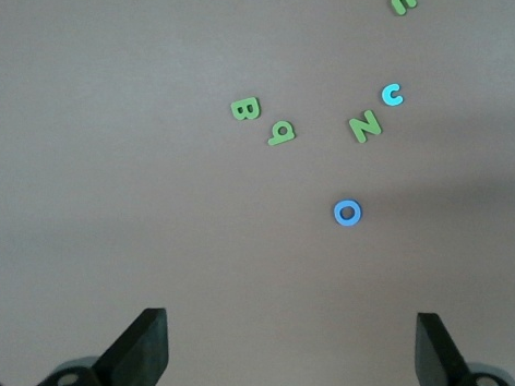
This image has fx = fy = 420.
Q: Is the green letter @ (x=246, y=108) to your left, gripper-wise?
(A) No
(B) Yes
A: B
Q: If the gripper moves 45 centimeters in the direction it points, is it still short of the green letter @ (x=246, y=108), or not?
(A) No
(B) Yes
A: A
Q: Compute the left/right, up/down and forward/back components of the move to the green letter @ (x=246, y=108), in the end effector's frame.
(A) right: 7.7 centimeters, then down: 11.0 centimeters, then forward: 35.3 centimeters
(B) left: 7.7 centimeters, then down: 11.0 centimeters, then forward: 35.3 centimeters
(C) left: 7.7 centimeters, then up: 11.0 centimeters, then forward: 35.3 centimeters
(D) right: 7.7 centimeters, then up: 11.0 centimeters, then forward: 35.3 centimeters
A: C
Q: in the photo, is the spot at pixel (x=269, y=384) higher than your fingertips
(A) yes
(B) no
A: B
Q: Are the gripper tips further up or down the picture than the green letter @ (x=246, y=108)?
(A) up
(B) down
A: B
